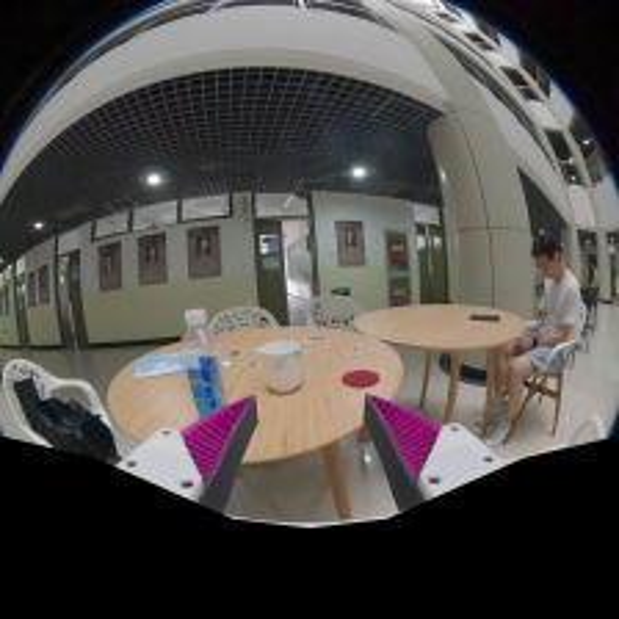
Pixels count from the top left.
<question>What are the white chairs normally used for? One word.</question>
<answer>Sitting</answer>
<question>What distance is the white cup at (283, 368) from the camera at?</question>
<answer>Approximately 0.49 m.</answer>
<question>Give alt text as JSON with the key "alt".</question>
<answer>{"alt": "Wide-angle view of round wooden tables and white chairs in an indoor hall, with a gripper in the foreground"}</answer>
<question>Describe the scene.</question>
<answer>A gripper with magenta-lined fingers faces a round wooden table holding a bottle, a white cup and a red disc. To the right, someone in a white T-shirt sits by another round table. Behind them are a wall with framed posters, doorways and a dark grid ceiling with lights.</answer>
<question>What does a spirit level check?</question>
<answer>Whether a surface is level</answer>
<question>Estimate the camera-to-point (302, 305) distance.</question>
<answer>Approximately 4.90 m.</answer>
